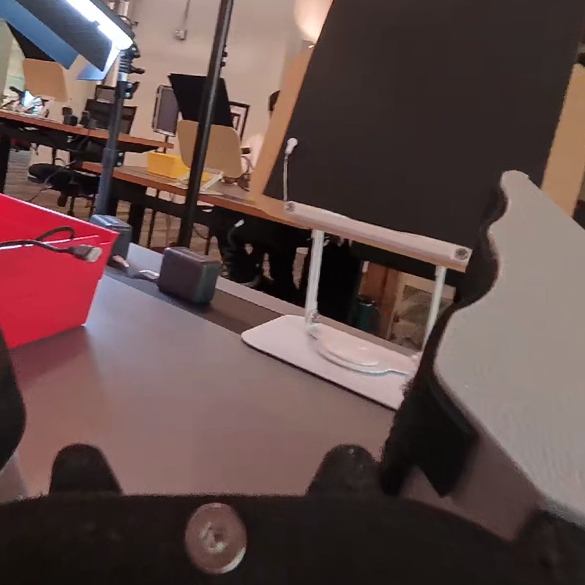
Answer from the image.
- the surface at (127, 567) to the surface at (495, 470) dist (cm): 4.3
- the surface at (127, 567) depth (from camera) (cm): 5.3
- the surface at (1, 240) camera range (cm): 56.4
- est. distance the surface at (1, 240) to the surface at (554, 308) (cm): 61.2
- the surface at (495, 470) camera range (cm): 7.1
- the surface at (320, 378) depth (cm): 58.8
